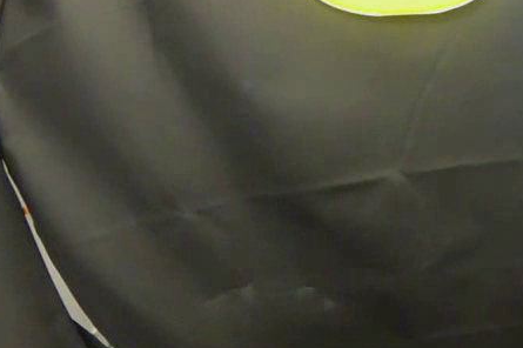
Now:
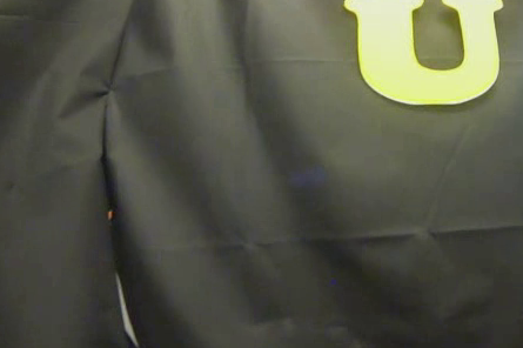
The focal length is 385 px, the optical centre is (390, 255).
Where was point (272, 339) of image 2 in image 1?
[235, 310]
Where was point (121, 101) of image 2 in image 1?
[6, 79]
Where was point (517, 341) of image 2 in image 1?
[506, 289]
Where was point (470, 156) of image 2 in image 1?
[454, 79]
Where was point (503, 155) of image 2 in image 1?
[496, 78]
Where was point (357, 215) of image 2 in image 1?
[312, 162]
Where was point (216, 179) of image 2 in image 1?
[132, 143]
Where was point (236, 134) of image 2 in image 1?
[146, 83]
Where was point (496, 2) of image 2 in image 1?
out of view
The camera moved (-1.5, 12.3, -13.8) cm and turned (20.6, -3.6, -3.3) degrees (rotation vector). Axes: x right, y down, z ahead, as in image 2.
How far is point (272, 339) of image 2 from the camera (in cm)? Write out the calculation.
In image 1: (235, 310)
Lens distortion: too large to triangulate
Estimated depth ~ 69.7 cm
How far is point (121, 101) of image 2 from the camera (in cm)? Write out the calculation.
In image 1: (6, 79)
Lens distortion: too large to triangulate
Estimated depth ~ 51.9 cm
